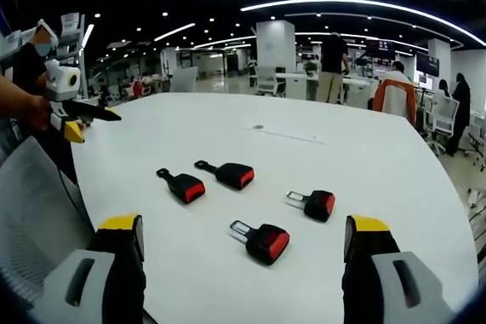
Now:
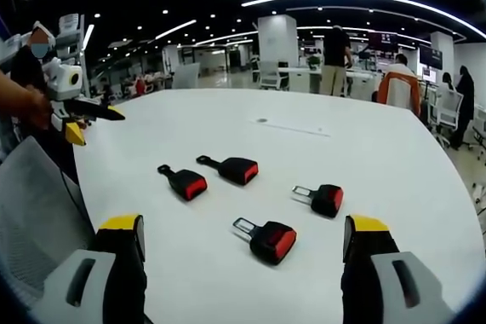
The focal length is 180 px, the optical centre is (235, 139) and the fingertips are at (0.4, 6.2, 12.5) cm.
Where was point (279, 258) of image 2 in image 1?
[273, 259]
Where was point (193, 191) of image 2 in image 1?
[192, 195]
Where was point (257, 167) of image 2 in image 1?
[253, 173]
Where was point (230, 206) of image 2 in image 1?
[227, 210]
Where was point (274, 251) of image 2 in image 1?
[268, 252]
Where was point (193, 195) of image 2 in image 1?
[192, 199]
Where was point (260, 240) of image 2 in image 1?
[255, 242]
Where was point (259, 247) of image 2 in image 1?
[254, 248]
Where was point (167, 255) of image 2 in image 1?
[166, 256]
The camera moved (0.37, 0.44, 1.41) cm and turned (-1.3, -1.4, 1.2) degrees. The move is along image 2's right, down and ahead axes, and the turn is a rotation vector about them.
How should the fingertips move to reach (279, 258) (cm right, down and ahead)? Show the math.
Match in image 1: (273, 259)
Lens distortion: too large to triangulate
Depth ≈ 17.9 cm
Right of the camera ≈ 5.3 cm
Down from the camera ≈ 14.4 cm
From the fingertips = (right, down, depth) - fingertips = (5.3, 14.4, 17.9) - (0.4, 6.2, 12.5) = (4.9, 8.2, 5.4) cm
Between the fingers? no
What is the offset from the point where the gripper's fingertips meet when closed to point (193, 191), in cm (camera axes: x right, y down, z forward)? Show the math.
Match in image 1: (192, 195)
Lens distortion: small
Without the rotation = (192, 195) rotated by (1.3, 1.4, -1.2) degrees = (198, 191)
Disparity in x = 198 - 193 = 5 px, too small to triangulate
Depth ≈ 30.7 cm
Right of the camera ≈ -7.5 cm
Down from the camera ≈ 9.2 cm
From the fingertips = (right, down, depth) - fingertips = (-7.5, 9.2, 30.7) - (0.4, 6.2, 12.5) = (-7.9, 3.0, 18.2) cm
Between the fingers? no
